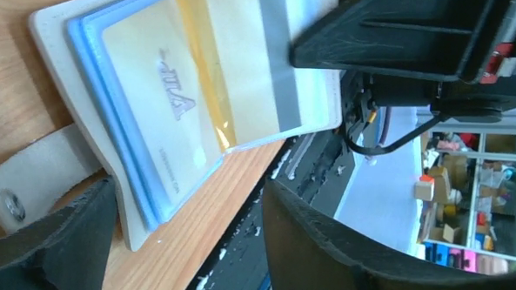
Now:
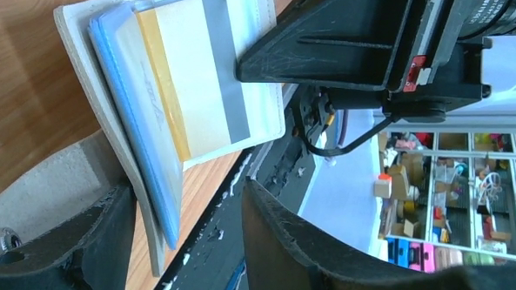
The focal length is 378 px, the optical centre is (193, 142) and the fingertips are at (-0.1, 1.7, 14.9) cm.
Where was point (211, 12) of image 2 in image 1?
out of view
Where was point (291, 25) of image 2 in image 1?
[354, 6]
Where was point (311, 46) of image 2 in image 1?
[374, 30]
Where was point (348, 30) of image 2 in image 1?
[419, 12]
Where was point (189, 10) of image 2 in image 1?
out of view
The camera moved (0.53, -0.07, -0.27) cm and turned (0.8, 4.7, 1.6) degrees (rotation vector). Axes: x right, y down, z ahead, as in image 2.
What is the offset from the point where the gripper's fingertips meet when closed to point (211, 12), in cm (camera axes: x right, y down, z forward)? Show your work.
Same point in image 1: out of view, so can't triangulate
Estimated depth: about 18.7 cm
Right of the camera = (x - centre x) * depth / focal length = (211 - 193) * 18.7 / 378 = 0.9 cm
Down from the camera = (y - centre y) * depth / focal length = (12 - 142) * 18.7 / 378 = -6.4 cm
Offset = (right, down, depth) - fingertips = (0.9, -6.4, 18.7) - (-0.1, 1.7, 14.9) = (1.0, -8.1, 3.8) cm
Between the fingers? no
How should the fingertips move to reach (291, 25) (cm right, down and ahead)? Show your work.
Same point in image 1: (354, 6)
Lens distortion: too large to triangulate
Estimated depth: about 18.9 cm
Right of the camera = (x - centre x) * depth / focal length = (291 - 193) * 18.9 / 378 = 4.9 cm
Down from the camera = (y - centre y) * depth / focal length = (25 - 142) * 18.9 / 378 = -5.8 cm
Offset = (right, down, depth) - fingertips = (4.9, -5.8, 18.9) - (-0.1, 1.7, 14.9) = (5.0, -7.5, 4.0) cm
Between the fingers? no
